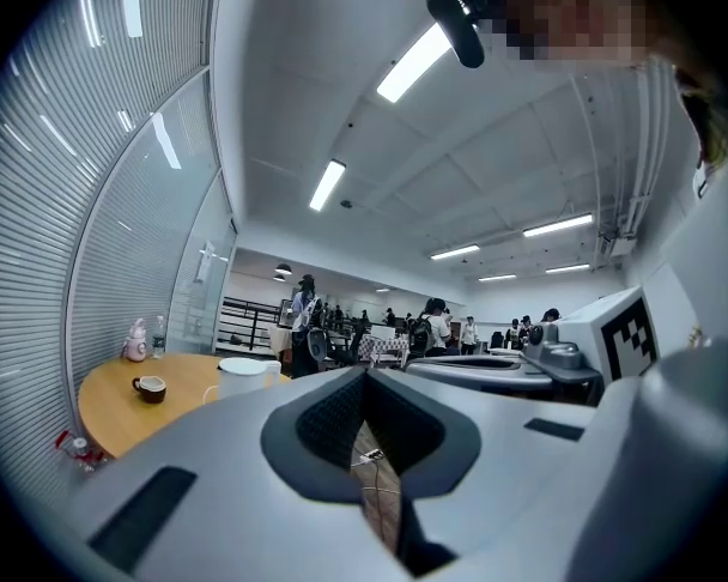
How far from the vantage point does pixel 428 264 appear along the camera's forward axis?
5893mm

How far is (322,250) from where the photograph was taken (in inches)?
162.04

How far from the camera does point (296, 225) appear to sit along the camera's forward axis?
150.63 inches

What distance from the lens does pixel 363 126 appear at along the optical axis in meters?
1.986

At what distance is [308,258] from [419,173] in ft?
9.396

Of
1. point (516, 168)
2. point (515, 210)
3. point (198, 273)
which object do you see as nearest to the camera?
point (198, 273)

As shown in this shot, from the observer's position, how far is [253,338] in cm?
335.0

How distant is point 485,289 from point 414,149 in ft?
18.137

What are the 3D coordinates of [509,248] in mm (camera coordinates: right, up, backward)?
(4118, 1169, -4221)

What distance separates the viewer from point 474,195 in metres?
2.961

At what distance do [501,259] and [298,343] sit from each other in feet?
20.218

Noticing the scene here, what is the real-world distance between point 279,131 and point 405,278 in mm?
4637

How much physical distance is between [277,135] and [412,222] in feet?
11.423

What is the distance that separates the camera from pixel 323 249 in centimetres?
413.5

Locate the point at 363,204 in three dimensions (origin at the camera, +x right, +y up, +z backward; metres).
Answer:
(-0.014, 1.996, -3.885)

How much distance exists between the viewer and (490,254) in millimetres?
4848

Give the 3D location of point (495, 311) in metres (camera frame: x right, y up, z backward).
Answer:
(4.515, -0.760, -5.436)

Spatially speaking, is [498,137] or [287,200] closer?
[498,137]

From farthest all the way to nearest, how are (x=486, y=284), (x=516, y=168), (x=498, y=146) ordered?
(x=486, y=284) > (x=516, y=168) > (x=498, y=146)

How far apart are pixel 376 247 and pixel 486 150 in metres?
3.412

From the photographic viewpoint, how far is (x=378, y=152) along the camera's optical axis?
244.6cm

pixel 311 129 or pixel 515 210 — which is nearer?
pixel 311 129
